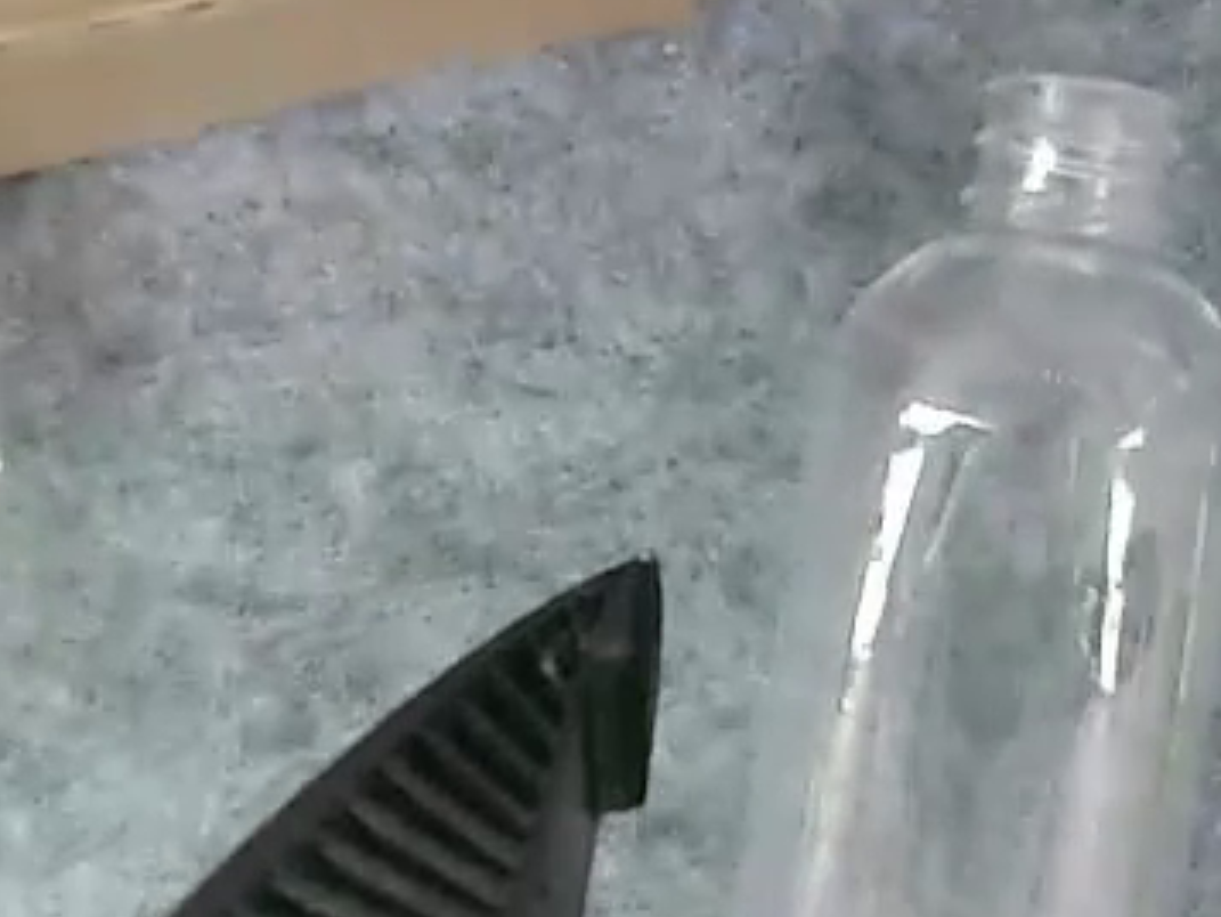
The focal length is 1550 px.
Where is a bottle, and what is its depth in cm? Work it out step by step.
Pixel: (1024, 504)
Opposite edges: (783, 617), (1212, 685)
Size in the image = √((1212 − 783)² + (685 − 617)²) = 434 px
True size ≈ 4.8 cm
Depth = focal length × true size / size in the image = 1550 × 4.8 / 434 = 17.1 cm
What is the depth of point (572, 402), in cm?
17.4
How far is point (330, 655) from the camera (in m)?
0.177
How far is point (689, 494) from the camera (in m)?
0.174
